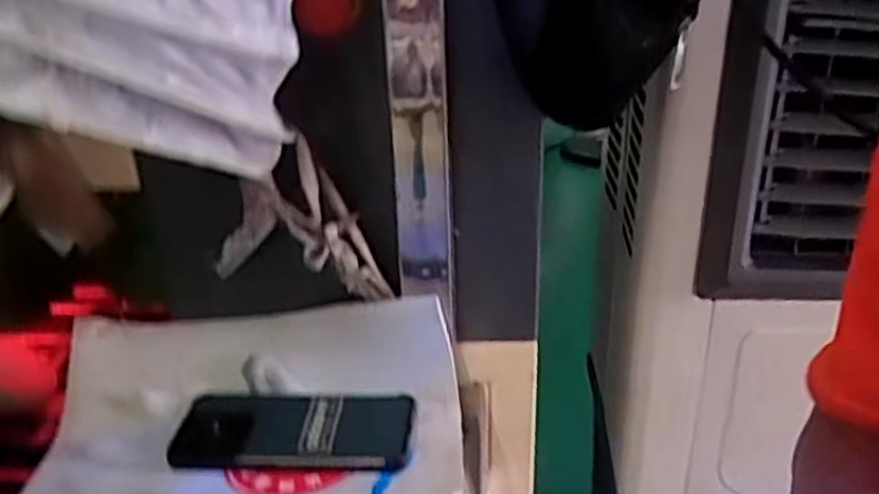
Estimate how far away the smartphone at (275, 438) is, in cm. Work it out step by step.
Edges: (174, 433), (412, 436)
True span parallel to the image plane ≈ 17.3 cm
Span in the image = √((412 − 174)² + (436 − 433)²) = 238 px
Focal length ≈ 830 px
Depth = focal length × true span ÷ span in the image = 830 × 17.3 ÷ 238 = 60.3 cm
